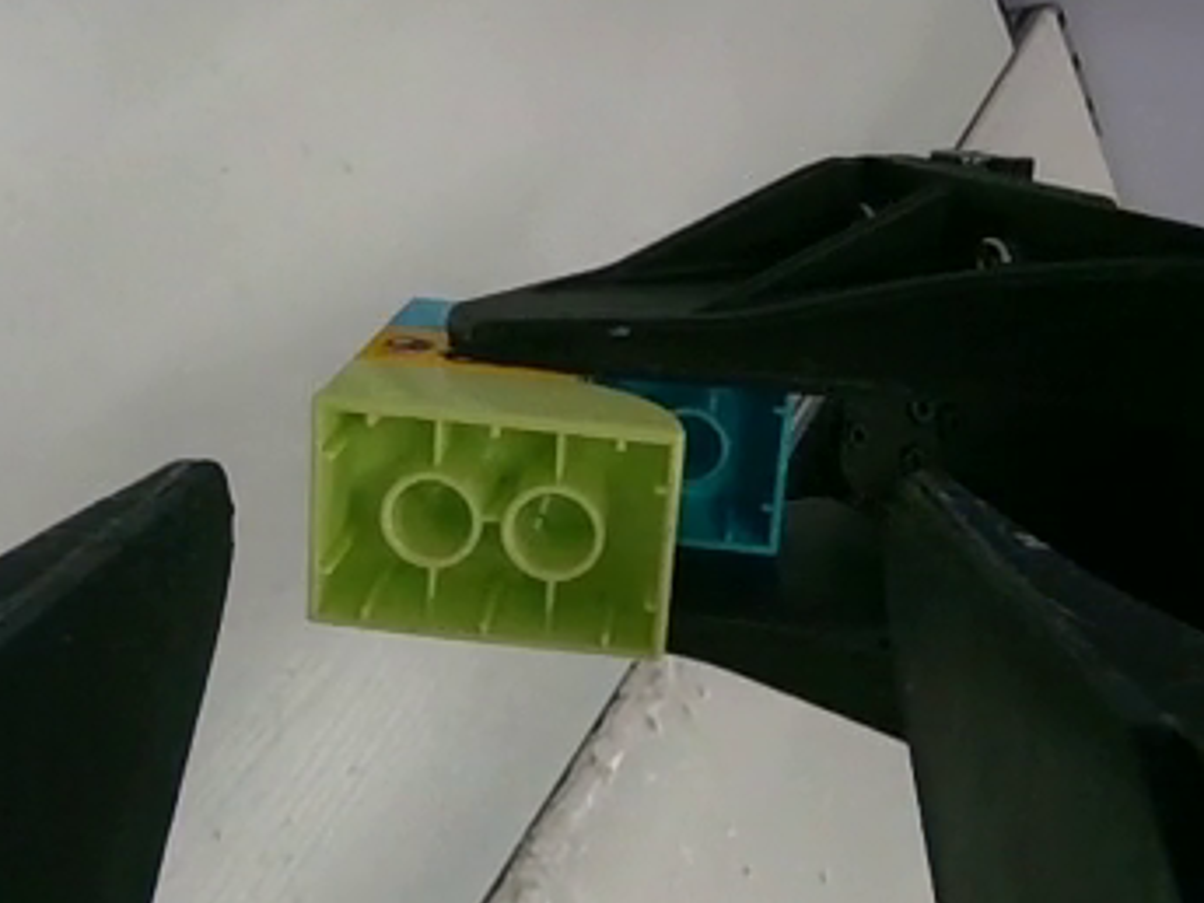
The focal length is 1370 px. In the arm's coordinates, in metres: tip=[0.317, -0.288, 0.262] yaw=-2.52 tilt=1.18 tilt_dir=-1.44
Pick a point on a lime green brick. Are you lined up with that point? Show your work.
Lime green brick: pixel (484, 502)
Spot straight below the gripper: (333, 485)
Error right in the image: about 0.012 m
Error up in the image: about -0.002 m
Image right, in the arm's axes = (cos(yaw), sin(yaw)) = (cos(-2.52), sin(-2.52)) = (-0.813, -0.582)
Image up, in the arm's axes = (-sin(yaw), cos(yaw)) = (0.582, -0.813)
Move = error right * image right + error up * image up = 0.012 * (-0.813, -0.582) + (-0.002) * (0.582, -0.813) = (-0.011, -0.005) m
New position = tip + move = (0.317, -0.288) + (-0.011, -0.005) = (0.306, -0.293) m
Length of the move = sqrt((-0.011)^2 + (-0.005)^2) = 0.012 m
Lined up (within 0.02 m)? 0.012 < 0.02, so yes
